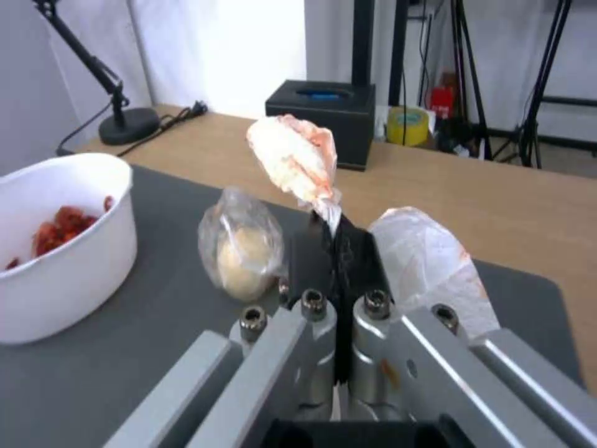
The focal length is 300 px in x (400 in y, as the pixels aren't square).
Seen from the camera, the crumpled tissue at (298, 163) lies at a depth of 13.2 cm.
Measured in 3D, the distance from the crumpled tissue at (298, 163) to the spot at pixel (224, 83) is 76.7 cm.
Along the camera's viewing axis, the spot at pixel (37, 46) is 96.2 cm out.
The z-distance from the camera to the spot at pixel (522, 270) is 39.6 cm.
